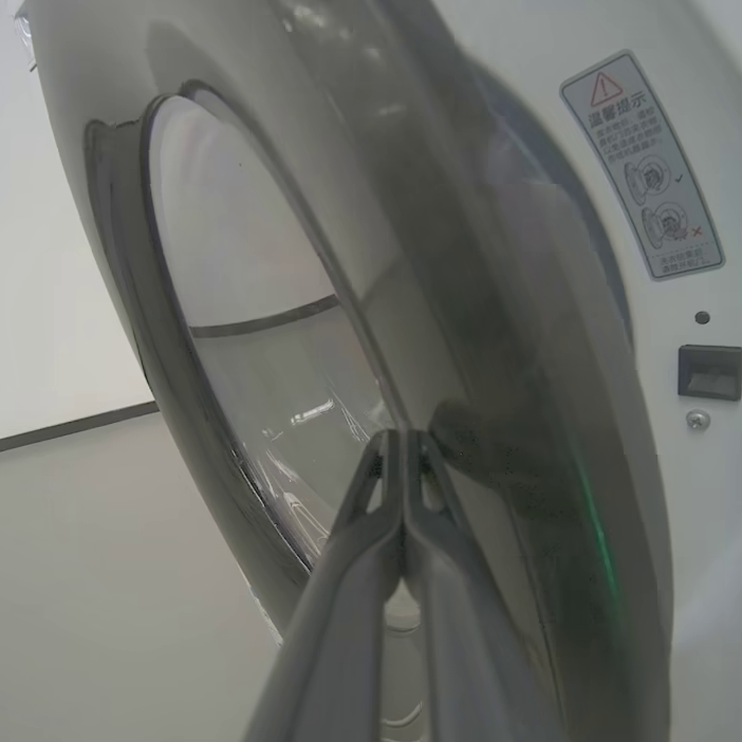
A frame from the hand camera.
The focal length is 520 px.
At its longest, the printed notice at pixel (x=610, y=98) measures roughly 3.1 in.
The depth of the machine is 7.6 in.
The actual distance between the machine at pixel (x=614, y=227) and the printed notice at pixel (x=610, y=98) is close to 1.8 in.
